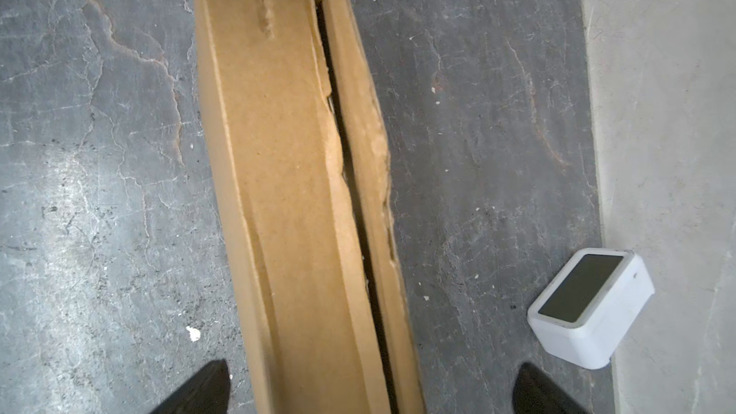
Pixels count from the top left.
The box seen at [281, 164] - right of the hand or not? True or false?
False.
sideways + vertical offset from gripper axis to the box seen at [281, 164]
3 centimetres to the left, 5 centimetres up.
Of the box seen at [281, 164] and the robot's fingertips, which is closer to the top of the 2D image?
The box seen at [281, 164].
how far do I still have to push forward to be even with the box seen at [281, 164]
About 5 centimetres.
